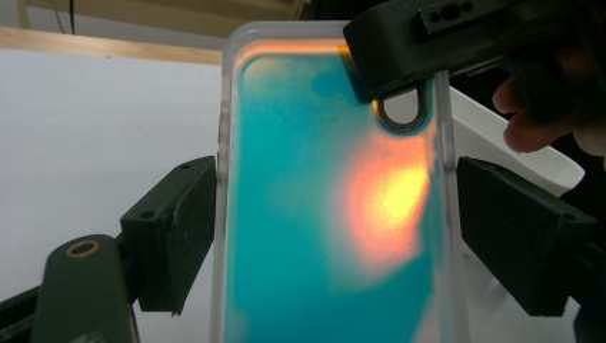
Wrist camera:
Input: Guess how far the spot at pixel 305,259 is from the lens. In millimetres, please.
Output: 80 millimetres
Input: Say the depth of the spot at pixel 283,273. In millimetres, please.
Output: 79 millimetres
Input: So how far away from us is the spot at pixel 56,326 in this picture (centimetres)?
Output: 4.6 centimetres
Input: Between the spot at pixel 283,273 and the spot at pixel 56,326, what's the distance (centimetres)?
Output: 4.6 centimetres
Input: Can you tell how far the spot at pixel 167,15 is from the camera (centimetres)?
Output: 151.3 centimetres
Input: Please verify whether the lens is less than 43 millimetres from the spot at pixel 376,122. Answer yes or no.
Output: no
